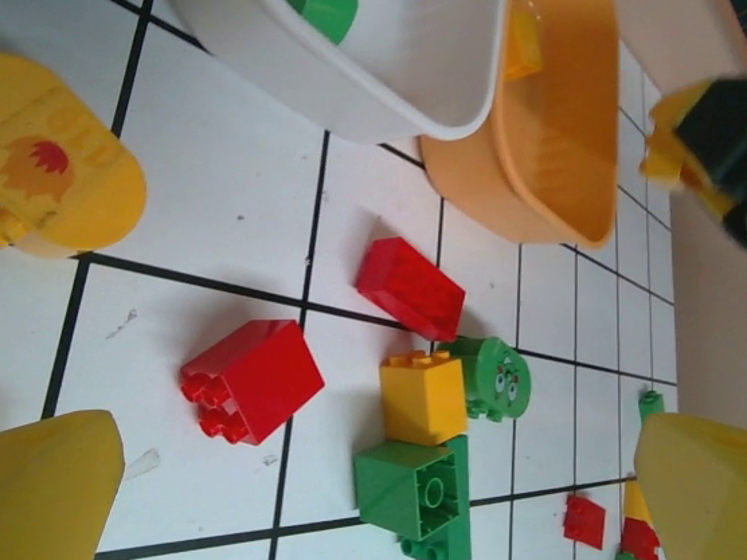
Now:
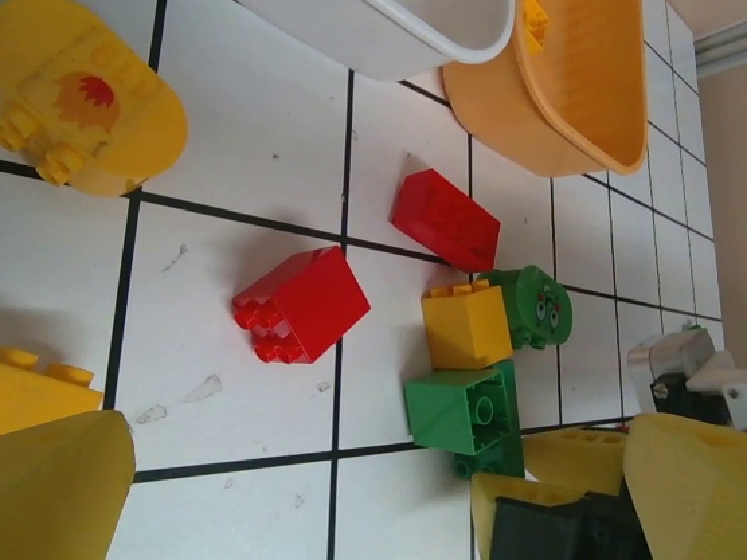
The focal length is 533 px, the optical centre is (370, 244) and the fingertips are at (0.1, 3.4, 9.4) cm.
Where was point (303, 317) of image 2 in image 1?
[252, 397]
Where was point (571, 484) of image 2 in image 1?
out of view
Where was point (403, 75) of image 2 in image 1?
[380, 139]
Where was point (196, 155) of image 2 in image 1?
[155, 216]
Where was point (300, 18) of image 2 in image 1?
[277, 80]
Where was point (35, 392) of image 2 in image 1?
out of view
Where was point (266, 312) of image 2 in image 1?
[213, 390]
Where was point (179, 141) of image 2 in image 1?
[135, 211]
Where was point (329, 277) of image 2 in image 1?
[283, 355]
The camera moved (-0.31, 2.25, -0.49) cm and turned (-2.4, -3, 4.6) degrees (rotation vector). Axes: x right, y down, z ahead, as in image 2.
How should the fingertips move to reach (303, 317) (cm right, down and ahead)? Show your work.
Same point in image 1: (252, 397)
Lens distortion: small
Without the rotation = (252, 397) rotated by (2.4, 3, -4.6) degrees = (294, 379)
Parallax in y = 379 - 317 = 62 px
Pixels from centre = 379 - 244 = 135 px
Depth = (focal length * move down - pixels from centre * move ahead) / parallax = (533 * 2.25 - 135 * (-0.49)) / 62 = (1199.25 - (-66.15)) / 62 = 1265.4 / 62 = 20.4 cm
Right of the camera = (x - centre x) * depth / focal length = (303 - 370) * 20.4 / 533 = -2.6 cm
Down from the camera = (y - centre y) * depth / focal length = (317 - 244) * 20.4 / 533 = 2.8 cm
Offset = (right, down, depth) - fingertips = (-2.6, 2.8, 20.4) - (0.1, 3.4, 9.4) = (-2.7, -0.6, 11.0) cm
Between the fingers? no
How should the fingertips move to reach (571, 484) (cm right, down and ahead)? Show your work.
Same point in image 1: out of view, so can't triangulate
Depth ~ 28.2 cm
Right of the camera = (x - centre x) * depth / focal length = (571 - 370) * 28.2 / 533 = 10.6 cm
Down from the camera = (y - centre y) * depth / focal length = (484 - 244) * 28.2 / 533 = 12.7 cm
Offset = (right, down, depth) - fingertips = (10.6, 12.7, 28.2) - (0.1, 3.4, 9.4) = (10.5, 9.3, 18.8) cm
Between the fingers? no
